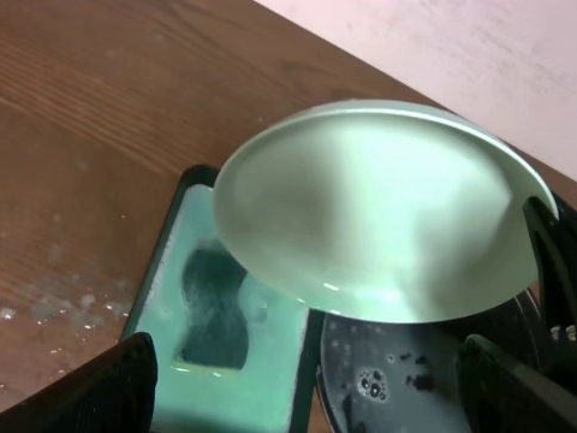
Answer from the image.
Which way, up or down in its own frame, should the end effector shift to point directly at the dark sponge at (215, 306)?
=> down
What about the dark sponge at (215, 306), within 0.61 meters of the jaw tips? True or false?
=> true
